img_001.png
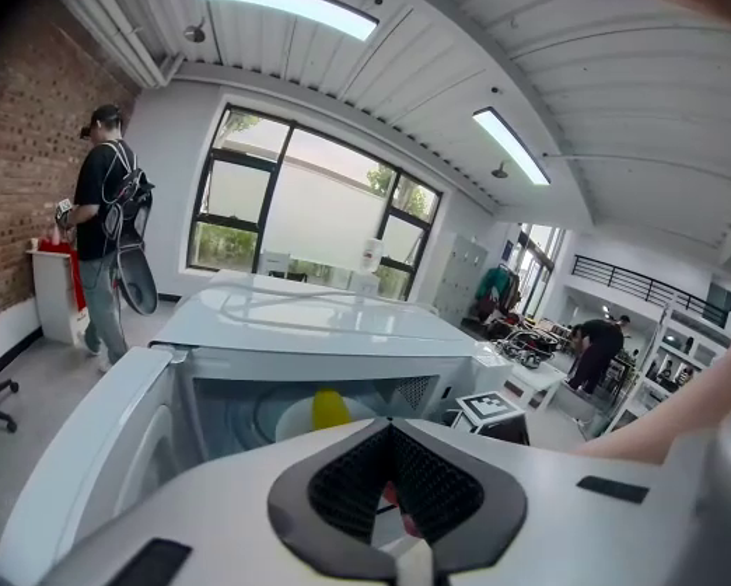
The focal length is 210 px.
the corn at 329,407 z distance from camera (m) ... 0.3
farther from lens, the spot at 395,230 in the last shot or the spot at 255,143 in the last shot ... spot at 395,230 in the last shot
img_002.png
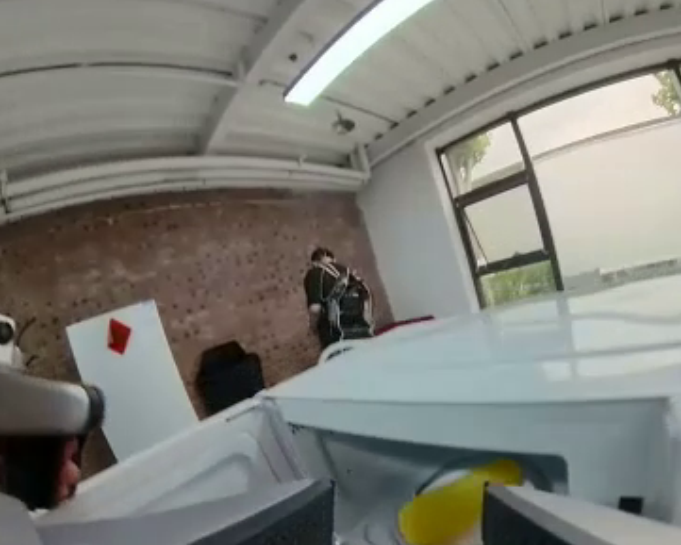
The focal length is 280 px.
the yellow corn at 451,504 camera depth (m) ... 0.2
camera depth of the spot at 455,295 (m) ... 3.0
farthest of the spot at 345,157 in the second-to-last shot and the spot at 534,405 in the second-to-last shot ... spot at 345,157 in the second-to-last shot
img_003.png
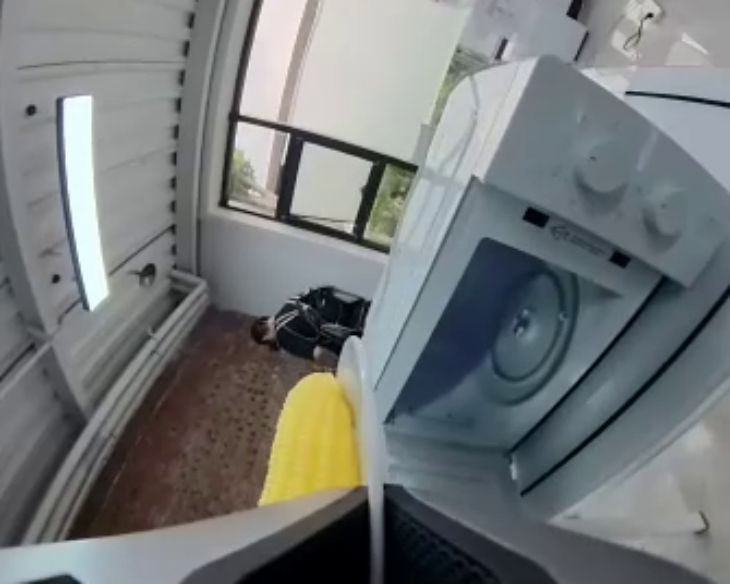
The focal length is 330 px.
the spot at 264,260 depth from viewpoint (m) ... 3.5
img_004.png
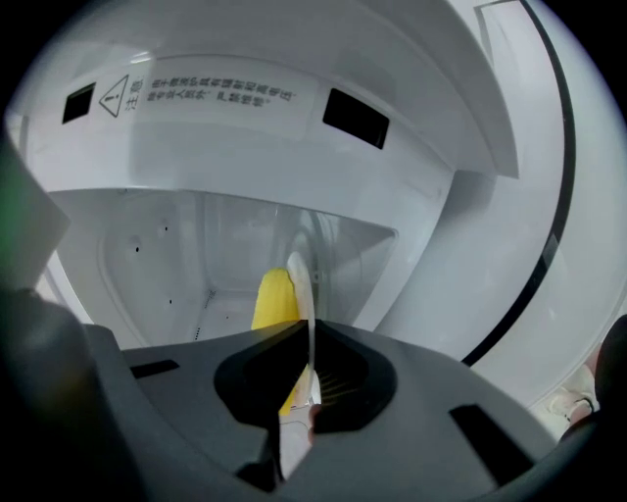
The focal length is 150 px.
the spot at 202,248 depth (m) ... 0.3
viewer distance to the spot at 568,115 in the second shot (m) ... 2.2
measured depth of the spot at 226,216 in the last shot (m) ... 0.3
